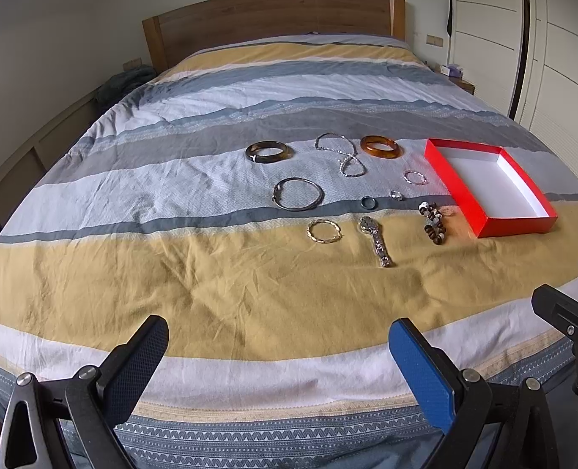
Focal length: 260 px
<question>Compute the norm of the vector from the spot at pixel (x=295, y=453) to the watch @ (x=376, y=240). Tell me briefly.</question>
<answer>From the spot at pixel (x=295, y=453) to the watch @ (x=376, y=240) it is 9.4 inches.</answer>
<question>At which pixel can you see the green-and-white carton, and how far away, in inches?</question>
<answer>I don't see any green-and-white carton in this image.</answer>
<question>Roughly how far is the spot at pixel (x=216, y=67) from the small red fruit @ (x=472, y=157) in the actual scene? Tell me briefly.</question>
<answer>No small red fruit in view, so I can't say.</answer>
